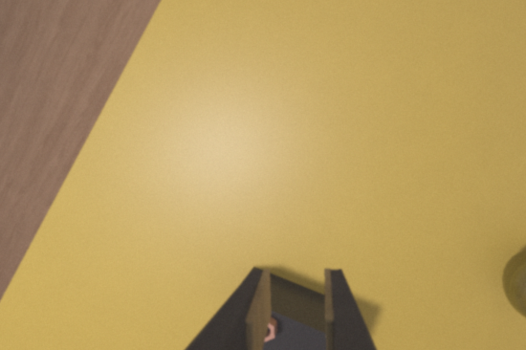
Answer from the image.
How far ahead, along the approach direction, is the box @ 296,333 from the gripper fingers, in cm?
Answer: Along where the gripper points, the separation between its tips and the box @ 296,333 is 23.0 cm.
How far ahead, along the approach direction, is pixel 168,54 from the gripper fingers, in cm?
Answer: Along where the gripper points, the separation between its tips and pixel 168,54 is 30.5 cm.
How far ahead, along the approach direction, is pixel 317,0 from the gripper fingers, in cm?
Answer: Along where the gripper points, the separation between its tips and pixel 317,0 is 27.3 cm.
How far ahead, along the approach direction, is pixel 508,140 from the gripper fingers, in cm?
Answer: Along where the gripper points, the separation between its tips and pixel 508,140 is 24.9 cm.
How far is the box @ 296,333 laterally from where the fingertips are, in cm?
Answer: The side offset from the fingertips to the box @ 296,333 works out to 1.4 cm left.
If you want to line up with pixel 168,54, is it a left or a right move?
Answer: Relative to the end effector, pixel 168,54 falls on the left.
